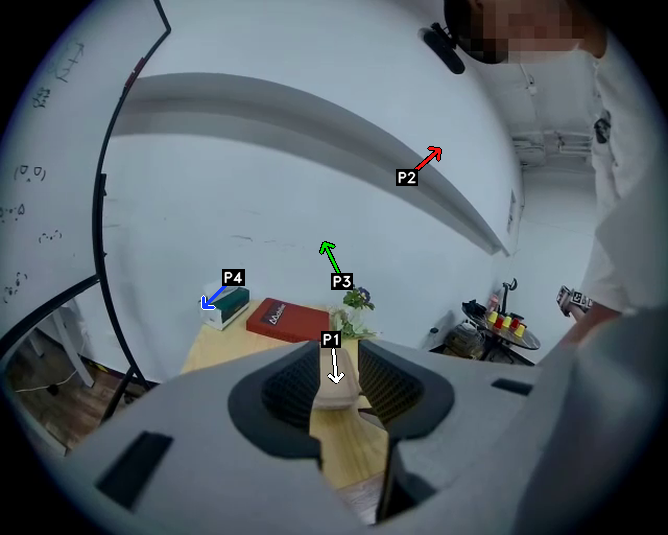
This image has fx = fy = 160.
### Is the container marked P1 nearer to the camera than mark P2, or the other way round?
The container marked P1.

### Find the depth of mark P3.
Approx. 25.4 inches.

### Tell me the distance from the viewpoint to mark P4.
Approx. 14.0 inches.

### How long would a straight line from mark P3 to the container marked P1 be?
Approx. 19.2 inches.

